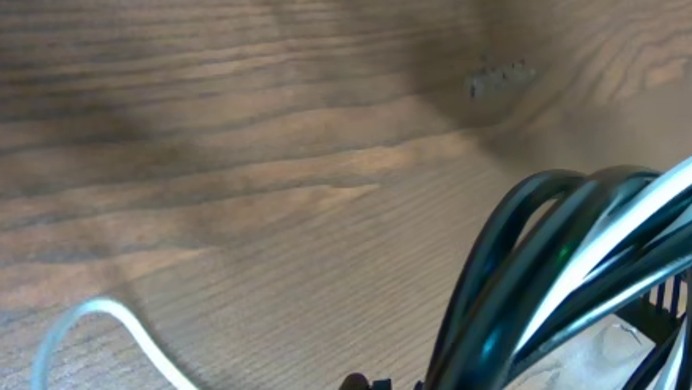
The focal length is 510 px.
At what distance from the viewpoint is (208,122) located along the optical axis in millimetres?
253

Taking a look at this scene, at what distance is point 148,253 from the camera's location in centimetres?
23.1

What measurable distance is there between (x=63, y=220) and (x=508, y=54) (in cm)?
31.1

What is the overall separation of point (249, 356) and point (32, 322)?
89mm

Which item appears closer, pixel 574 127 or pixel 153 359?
pixel 153 359

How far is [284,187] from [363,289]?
0.238 feet

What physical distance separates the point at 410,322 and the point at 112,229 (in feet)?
0.551

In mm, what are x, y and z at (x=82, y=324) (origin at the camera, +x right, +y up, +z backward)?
(-104, -52, -214)

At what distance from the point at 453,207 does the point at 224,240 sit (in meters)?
0.153

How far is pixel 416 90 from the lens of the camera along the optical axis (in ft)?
1.076

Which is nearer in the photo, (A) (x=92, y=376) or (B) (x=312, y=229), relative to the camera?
(A) (x=92, y=376)

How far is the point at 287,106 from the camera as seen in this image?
0.276 m

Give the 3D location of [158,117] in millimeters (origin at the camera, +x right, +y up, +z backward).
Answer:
(-82, 34, -241)

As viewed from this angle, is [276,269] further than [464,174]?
No

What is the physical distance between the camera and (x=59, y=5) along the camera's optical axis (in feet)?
0.741

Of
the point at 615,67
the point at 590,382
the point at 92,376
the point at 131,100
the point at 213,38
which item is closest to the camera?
the point at 92,376

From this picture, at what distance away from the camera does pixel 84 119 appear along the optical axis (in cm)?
22.5

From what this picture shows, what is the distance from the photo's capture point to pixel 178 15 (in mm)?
251

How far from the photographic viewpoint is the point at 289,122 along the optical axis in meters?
0.276

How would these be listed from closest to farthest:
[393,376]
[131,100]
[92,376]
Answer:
1. [92,376]
2. [131,100]
3. [393,376]

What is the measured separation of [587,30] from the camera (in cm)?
45.0

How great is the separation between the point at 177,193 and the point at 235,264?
0.138 ft

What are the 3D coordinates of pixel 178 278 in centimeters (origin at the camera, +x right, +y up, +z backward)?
(-7.4, -3.8, -23.6)
